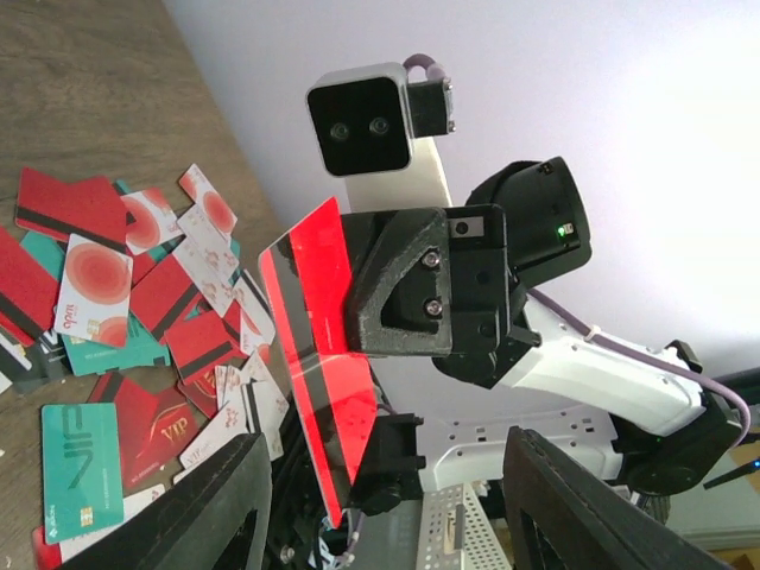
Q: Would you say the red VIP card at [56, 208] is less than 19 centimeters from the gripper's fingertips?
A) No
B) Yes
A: A
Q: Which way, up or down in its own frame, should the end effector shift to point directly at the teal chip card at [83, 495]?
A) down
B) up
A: A
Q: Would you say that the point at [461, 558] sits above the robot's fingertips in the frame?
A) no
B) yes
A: A
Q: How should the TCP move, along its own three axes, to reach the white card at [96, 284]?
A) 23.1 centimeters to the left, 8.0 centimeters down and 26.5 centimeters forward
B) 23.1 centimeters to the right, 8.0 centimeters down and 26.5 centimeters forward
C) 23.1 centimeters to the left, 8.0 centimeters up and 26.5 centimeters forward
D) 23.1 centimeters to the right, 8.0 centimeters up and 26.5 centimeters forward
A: A
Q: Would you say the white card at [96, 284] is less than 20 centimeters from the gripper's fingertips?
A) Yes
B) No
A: B
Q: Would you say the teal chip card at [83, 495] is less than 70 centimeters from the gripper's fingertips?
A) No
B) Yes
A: B
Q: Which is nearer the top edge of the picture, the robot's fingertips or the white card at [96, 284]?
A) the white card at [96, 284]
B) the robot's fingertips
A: A
